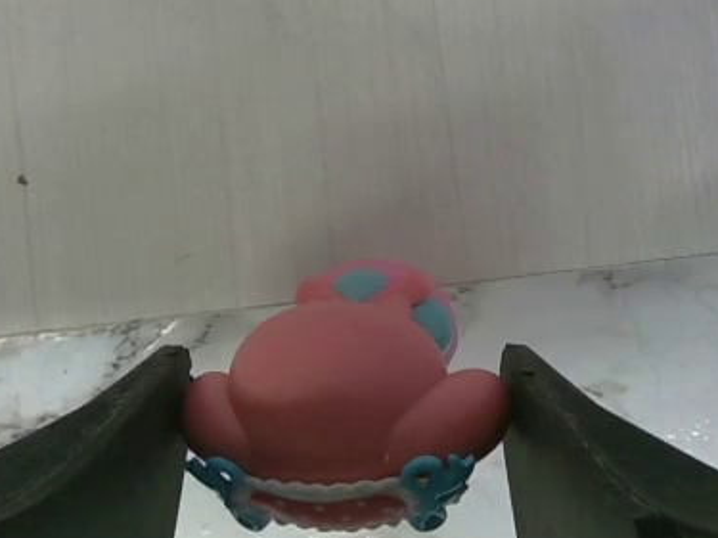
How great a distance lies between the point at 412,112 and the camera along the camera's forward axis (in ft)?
0.60

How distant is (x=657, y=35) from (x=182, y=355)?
5.18 inches

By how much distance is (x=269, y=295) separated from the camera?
0.620ft

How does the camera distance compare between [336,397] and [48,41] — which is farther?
[48,41]

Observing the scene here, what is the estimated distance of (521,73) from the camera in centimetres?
18.1

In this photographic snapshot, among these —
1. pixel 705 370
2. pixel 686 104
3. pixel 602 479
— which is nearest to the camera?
pixel 602 479

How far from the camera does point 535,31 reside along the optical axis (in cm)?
18.1

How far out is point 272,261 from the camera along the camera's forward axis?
18.9 centimetres

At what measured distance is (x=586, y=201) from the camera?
179 millimetres

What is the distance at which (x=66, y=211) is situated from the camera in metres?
0.20

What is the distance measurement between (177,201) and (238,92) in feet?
0.10

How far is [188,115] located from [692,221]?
126mm

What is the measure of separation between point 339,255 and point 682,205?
83 mm

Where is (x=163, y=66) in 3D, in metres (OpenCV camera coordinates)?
(-0.050, -0.052, 0.193)

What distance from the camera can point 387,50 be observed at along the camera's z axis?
0.18 m

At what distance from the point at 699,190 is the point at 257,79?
111 mm

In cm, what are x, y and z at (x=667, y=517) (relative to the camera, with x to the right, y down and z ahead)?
(2.7, 2.2, 6.5)

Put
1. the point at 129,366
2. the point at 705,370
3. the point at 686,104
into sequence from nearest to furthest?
the point at 686,104, the point at 705,370, the point at 129,366

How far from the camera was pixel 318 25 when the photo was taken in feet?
0.62

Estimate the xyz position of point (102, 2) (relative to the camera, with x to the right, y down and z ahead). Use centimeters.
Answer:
(-6.7, -6.9, 19.6)

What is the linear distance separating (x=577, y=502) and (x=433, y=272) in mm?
97

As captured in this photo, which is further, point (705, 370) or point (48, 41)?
point (705, 370)
